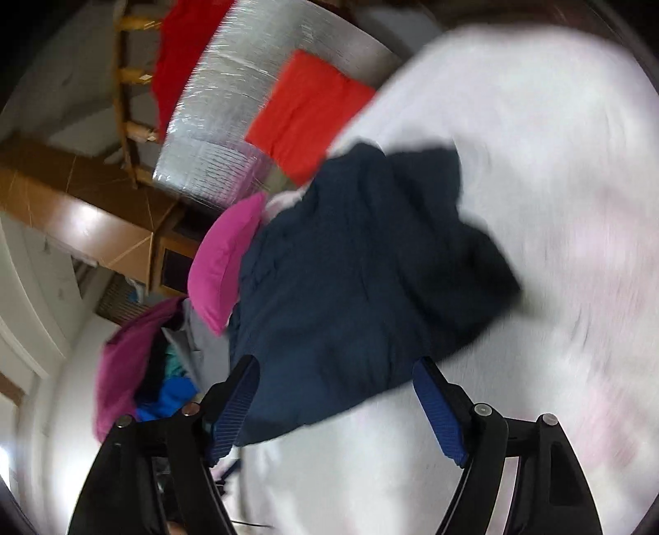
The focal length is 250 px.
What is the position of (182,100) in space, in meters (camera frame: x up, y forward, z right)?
(0.696, 0.609, -0.558)

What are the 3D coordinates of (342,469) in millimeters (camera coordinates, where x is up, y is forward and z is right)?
(-167, 192, 8)

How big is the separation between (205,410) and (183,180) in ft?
3.69

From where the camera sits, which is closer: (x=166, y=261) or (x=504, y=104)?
(x=504, y=104)

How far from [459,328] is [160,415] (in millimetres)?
891

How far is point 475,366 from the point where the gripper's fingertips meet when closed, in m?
0.09

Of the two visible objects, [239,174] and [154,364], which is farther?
[239,174]

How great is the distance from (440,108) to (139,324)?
1141 mm

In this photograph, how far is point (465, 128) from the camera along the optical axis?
0.669 feet

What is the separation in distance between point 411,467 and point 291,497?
0.636ft

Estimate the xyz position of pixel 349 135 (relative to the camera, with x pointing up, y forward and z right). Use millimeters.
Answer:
(351, 501, 37)

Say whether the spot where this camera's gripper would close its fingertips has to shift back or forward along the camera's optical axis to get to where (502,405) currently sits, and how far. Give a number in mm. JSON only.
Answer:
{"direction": "back", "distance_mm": 21}

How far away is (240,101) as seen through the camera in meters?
0.68

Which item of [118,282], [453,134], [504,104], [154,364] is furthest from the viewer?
[118,282]

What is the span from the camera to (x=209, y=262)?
0.60 meters

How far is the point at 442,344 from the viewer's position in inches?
5.85

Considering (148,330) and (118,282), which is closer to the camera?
(148,330)

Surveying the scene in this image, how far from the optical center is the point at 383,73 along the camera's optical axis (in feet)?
2.06

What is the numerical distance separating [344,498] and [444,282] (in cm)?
20.8

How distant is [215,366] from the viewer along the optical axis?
72.8 centimetres

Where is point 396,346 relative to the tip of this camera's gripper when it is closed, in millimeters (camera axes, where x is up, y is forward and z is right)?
(-3, 37, 42)

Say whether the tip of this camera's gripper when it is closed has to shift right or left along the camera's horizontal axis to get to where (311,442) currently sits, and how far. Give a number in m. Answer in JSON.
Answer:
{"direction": "left", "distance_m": 0.025}

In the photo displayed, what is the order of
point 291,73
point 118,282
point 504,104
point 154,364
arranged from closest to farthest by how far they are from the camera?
point 504,104 → point 291,73 → point 154,364 → point 118,282

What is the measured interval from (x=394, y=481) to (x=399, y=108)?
0.51 meters

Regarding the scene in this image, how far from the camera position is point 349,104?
564mm

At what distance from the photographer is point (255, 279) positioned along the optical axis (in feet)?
1.15

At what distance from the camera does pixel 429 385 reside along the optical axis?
9.0 centimetres
